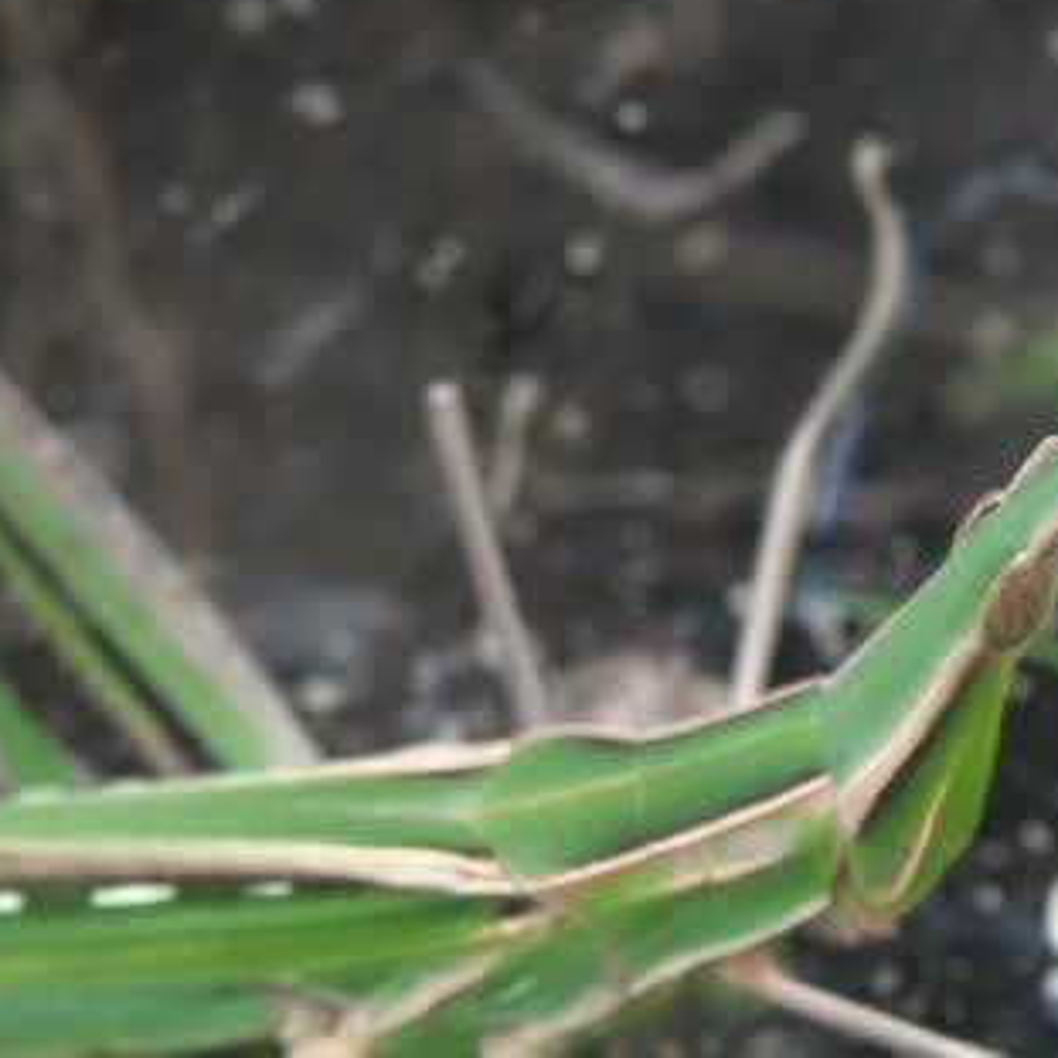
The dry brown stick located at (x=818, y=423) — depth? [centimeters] 12.5 cm.
